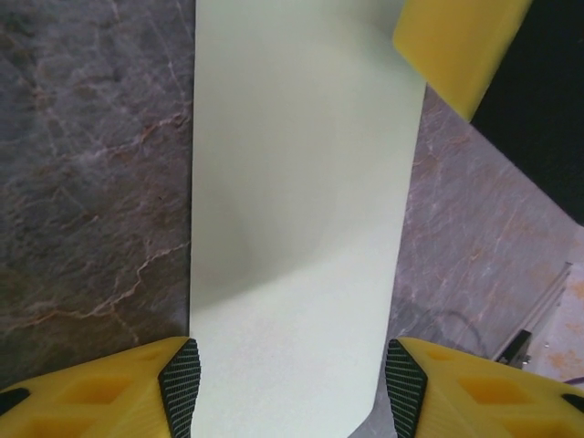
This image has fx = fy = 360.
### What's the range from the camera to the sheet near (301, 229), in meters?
0.111 m

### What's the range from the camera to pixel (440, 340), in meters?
0.231 m

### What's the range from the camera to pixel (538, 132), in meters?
0.072 m

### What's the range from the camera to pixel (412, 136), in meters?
0.139 m

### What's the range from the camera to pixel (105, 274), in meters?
0.074 m

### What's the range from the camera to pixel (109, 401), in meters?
0.070 m

